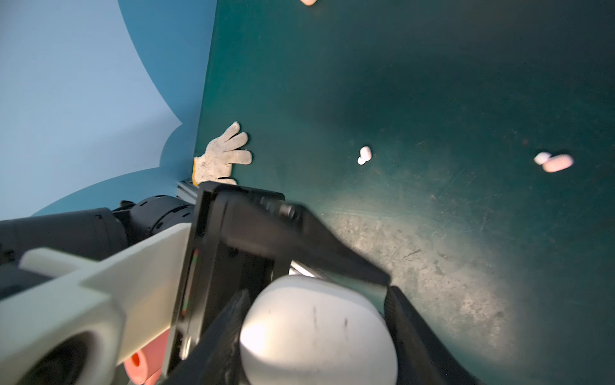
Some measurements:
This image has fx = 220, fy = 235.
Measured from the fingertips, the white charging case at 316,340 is 2.2 cm away.
